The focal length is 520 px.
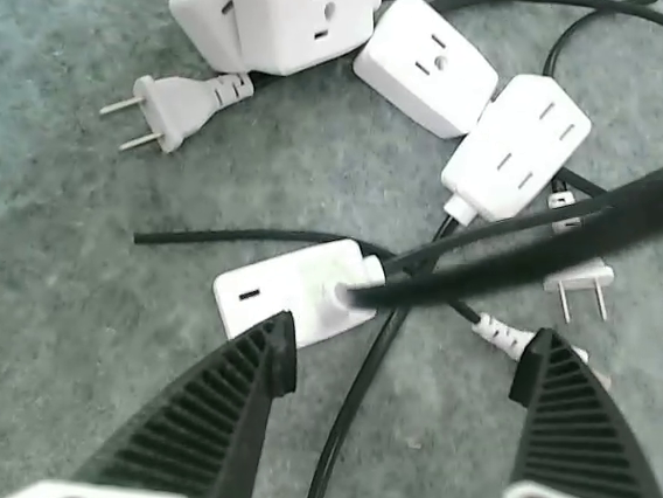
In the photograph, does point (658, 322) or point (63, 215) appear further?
point (658, 322)

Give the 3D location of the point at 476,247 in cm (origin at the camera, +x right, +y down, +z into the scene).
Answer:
(5.8, -0.1, 20.7)

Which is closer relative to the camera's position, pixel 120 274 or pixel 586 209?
pixel 120 274

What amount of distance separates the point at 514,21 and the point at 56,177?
196 millimetres

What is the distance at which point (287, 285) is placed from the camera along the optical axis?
0.17 meters

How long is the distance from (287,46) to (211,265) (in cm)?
7.9

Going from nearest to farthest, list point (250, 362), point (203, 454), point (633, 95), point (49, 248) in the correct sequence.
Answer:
point (203, 454), point (250, 362), point (49, 248), point (633, 95)

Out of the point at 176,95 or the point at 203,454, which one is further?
the point at 176,95

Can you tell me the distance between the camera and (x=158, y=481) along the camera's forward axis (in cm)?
8.1

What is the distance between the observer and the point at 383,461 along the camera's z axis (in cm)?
18.7

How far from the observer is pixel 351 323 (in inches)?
7.20

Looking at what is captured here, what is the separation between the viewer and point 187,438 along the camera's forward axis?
88 mm

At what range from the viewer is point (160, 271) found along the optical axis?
18.5cm

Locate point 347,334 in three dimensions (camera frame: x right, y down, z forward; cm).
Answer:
(0.6, 3.1, 19.3)

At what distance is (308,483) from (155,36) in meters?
0.17

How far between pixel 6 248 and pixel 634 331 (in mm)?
237

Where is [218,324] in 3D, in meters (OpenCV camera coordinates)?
(-0.039, 0.026, 0.185)

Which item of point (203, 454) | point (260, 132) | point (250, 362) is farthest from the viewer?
point (260, 132)

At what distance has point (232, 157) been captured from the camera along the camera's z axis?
0.20 m

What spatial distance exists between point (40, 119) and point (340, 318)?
12.6 cm

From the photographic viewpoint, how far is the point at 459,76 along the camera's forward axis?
0.624 feet

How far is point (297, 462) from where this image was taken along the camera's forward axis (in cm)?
18.2

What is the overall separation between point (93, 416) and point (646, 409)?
20.6 cm
